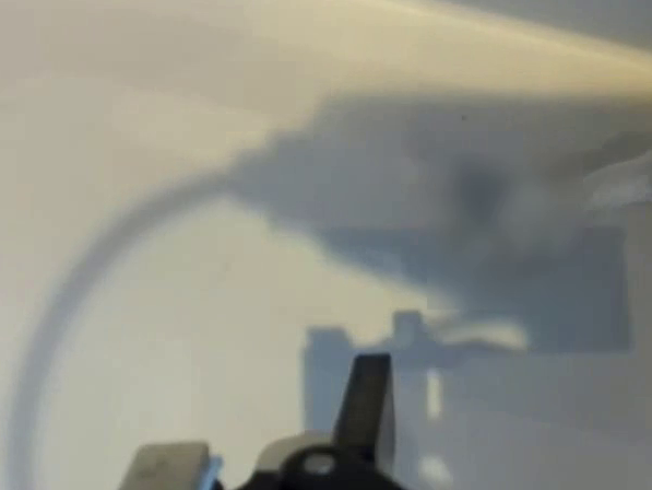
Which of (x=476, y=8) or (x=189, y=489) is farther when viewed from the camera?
(x=476, y=8)

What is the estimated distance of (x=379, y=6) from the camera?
0.208 meters

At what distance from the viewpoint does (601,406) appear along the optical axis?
0.670 feet

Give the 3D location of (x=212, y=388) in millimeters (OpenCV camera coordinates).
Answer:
(-30, 39, 223)

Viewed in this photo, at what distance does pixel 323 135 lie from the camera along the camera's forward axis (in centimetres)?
21.2

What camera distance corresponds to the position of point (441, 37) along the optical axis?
0.206 metres

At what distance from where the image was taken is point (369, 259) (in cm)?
21.2

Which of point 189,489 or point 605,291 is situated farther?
point 605,291

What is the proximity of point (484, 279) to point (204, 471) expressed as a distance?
112mm

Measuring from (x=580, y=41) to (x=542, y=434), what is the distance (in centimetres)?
10.4

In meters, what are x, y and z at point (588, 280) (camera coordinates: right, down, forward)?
(0.069, 0.009, 0.203)

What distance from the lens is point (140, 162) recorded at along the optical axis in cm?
22.2

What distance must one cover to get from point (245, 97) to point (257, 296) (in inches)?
2.03

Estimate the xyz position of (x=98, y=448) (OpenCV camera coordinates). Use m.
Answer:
(-0.061, 0.056, 0.231)

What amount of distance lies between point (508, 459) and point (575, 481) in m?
0.019

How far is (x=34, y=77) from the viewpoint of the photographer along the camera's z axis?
226 mm

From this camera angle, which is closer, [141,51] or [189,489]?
[189,489]

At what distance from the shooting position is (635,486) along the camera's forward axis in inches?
8.04

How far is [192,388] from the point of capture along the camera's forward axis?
0.224 meters

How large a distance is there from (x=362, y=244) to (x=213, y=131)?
1.88 inches

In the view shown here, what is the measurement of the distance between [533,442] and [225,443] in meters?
0.084
